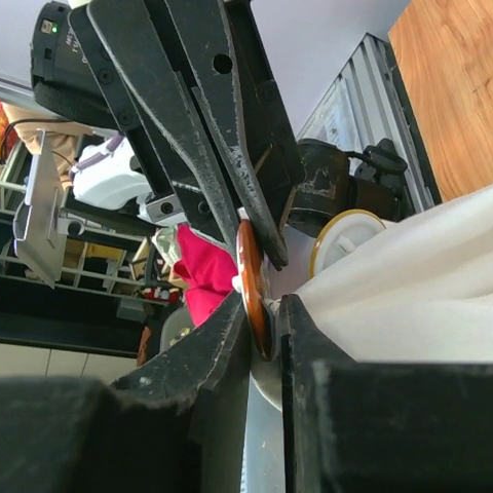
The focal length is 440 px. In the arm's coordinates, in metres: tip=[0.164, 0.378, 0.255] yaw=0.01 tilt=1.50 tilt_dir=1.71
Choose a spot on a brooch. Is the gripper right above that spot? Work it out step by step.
Brooch: pixel (253, 278)
Going straight down, the gripper lands at: (349, 315)
Offset right in the picture ≈ 0.020 m (measured in the arm's xy plane; from this camera angle, the point appears left of the landing spot)
Offset up in the picture ≈ -0.004 m
Picture right, in the arm's axes = (cos(yaw), sin(yaw)) = (cos(0.01), sin(0.01)) = (1.000, 0.010)
Picture up, in the arm's axes = (-sin(yaw), cos(yaw)) = (-0.010, 1.000)
Move = offset right * picture right + offset up * picture up = 0.020 * (1.000, 0.010) + (-0.004) * (-0.010, 1.000) = (0.020, -0.004) m
New position = tip + move = (0.164, 0.378) + (0.020, -0.004) = (0.184, 0.374) m
Length of the move = sqrt(0.020^2 + (-0.004)^2) = 0.02040 m
Lined up (within 0.02 m)? 0.02040 >= 0.02, so no
